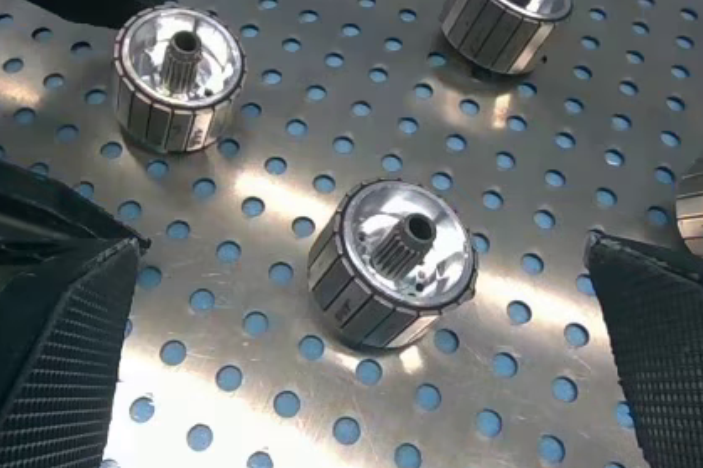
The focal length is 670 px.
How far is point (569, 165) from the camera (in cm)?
22.3
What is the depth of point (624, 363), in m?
0.093
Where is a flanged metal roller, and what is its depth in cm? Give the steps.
Pixel: (393, 260)
Opposite edges: (322, 311), (453, 212)
Size in pixels = √((453 - 322)² + (311 - 212)²) = 164 px
Actual size ≈ 4.4 cm
Depth = focal length × actual size / size in pixels = 670 × 4.4 / 164 = 18.0 cm
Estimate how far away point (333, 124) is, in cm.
22.1
